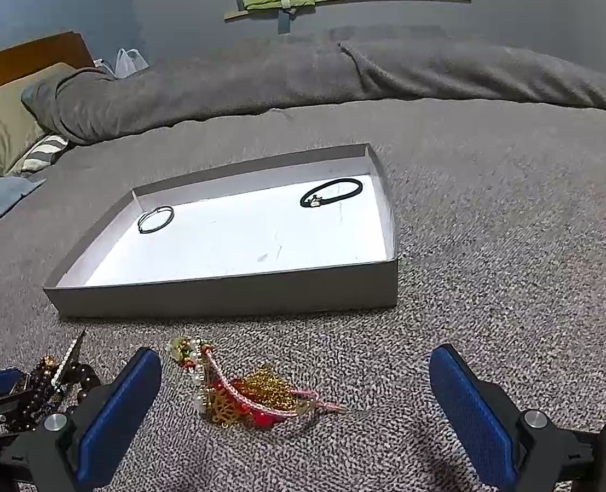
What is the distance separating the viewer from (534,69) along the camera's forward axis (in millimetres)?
512

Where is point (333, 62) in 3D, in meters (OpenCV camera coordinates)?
(0.067, -0.392, 0.641)

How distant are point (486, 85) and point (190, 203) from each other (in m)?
0.599

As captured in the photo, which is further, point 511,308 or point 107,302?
point 107,302

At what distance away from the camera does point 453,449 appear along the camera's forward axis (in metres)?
0.115

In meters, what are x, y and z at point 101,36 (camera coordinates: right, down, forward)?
(-1.210, -1.299, 1.489)

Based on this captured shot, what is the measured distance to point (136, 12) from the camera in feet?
5.785

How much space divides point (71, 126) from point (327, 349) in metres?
1.095

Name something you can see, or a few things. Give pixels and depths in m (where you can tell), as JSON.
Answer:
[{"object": "shallow grey box", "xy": [230, 294], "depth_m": 0.202}, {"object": "black hair tie", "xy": [331, 191]}, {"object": "silver ring bracelet", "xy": [155, 218]}, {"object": "rolled grey duvet", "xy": [296, 69], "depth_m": 0.666}]

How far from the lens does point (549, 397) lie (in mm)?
119

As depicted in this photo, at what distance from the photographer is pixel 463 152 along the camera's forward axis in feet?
1.206

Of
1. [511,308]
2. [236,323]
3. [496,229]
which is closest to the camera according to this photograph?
[511,308]

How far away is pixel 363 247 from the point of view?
0.250m

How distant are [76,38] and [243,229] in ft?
6.070

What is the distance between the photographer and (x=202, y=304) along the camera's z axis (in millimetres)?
210

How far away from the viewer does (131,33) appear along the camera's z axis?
1759 millimetres

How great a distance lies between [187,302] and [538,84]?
744 mm

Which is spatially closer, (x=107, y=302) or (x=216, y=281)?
(x=216, y=281)
